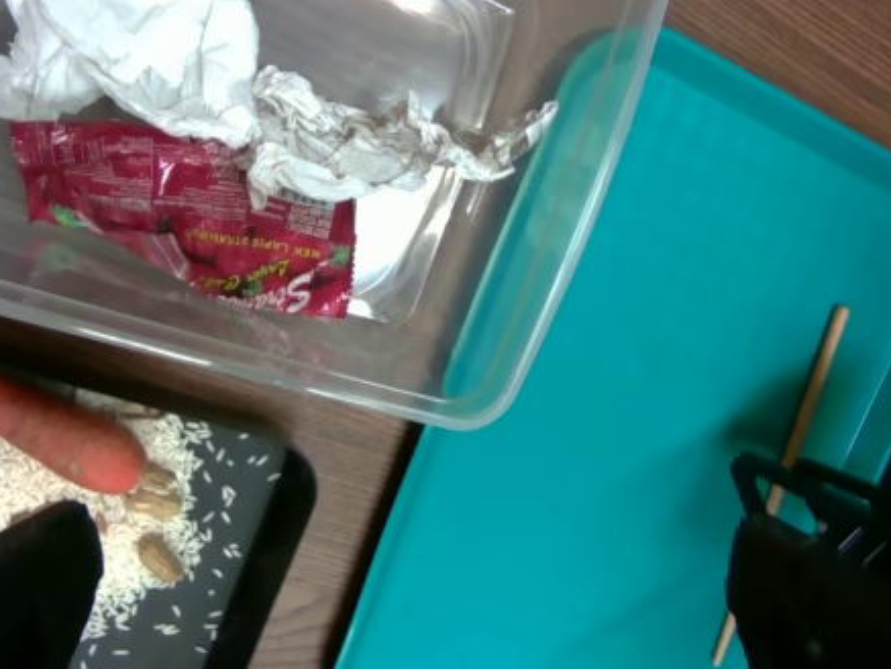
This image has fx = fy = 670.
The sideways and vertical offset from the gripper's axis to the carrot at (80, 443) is 5 in to the left and 4 in down.
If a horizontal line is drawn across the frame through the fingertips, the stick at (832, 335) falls above it.
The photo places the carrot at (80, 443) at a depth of 11 in.
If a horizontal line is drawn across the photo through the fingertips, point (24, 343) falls above it.
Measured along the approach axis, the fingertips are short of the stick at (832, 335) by 11 in.
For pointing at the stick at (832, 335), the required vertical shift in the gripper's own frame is down.
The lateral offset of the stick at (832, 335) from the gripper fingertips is 10 in to the right.
